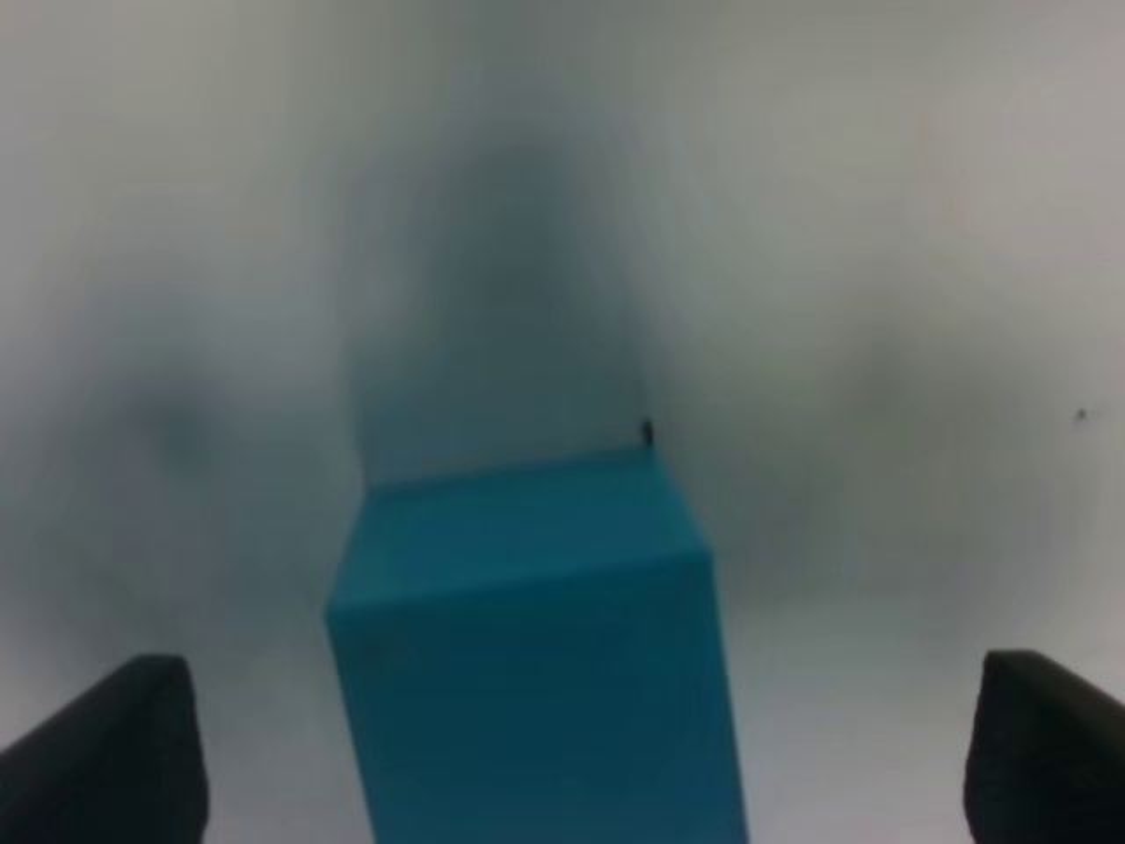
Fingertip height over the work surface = 0.03 m
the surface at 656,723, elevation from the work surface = 0.04 m
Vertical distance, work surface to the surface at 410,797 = 0.04 m
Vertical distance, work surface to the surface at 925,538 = 0.00 m
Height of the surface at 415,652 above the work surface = 0.04 m
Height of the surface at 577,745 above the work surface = 0.04 m
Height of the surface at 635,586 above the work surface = 0.04 m
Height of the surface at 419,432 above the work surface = 0.00 m
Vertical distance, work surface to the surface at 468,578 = 0.04 m
